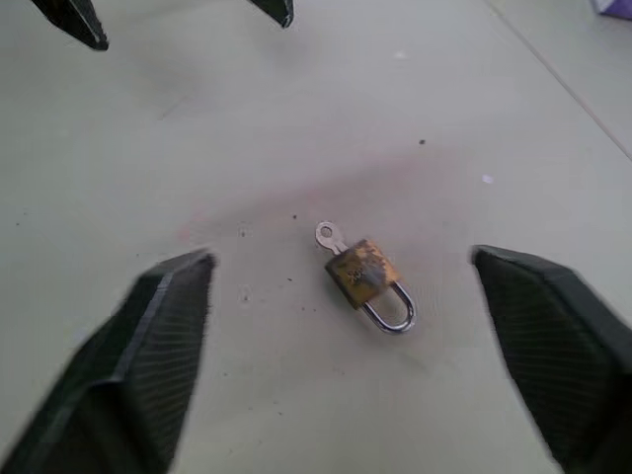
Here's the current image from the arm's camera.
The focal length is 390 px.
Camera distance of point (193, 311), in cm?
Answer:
8.4
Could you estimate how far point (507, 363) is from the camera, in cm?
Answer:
8.5
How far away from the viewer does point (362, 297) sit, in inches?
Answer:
6.4
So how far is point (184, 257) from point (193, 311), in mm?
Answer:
15
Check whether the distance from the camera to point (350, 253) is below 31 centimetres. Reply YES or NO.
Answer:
YES
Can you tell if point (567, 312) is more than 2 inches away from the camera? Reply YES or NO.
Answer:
YES
